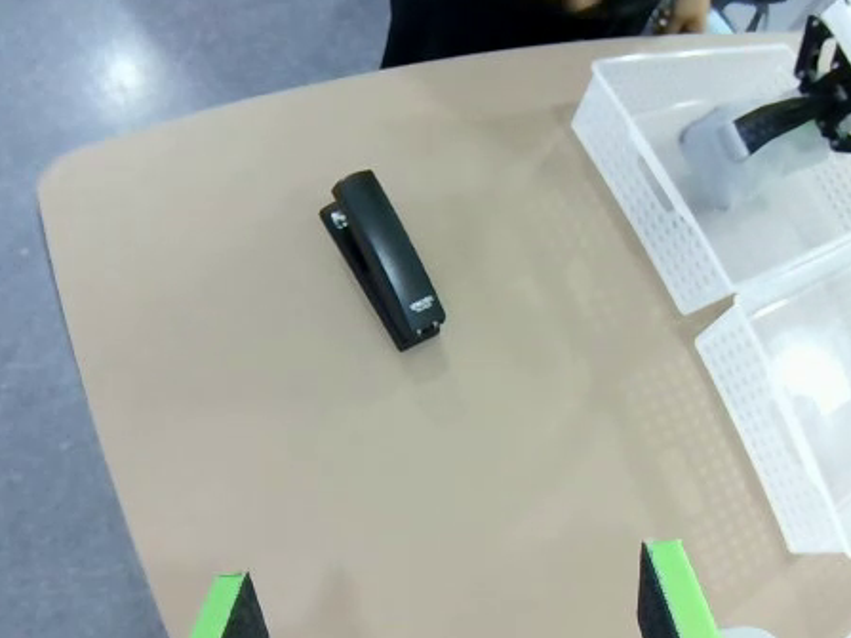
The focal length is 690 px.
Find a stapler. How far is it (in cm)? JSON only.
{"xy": [387, 258], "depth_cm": 43.4}
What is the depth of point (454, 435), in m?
0.459
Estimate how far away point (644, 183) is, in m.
0.495
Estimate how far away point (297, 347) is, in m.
0.457
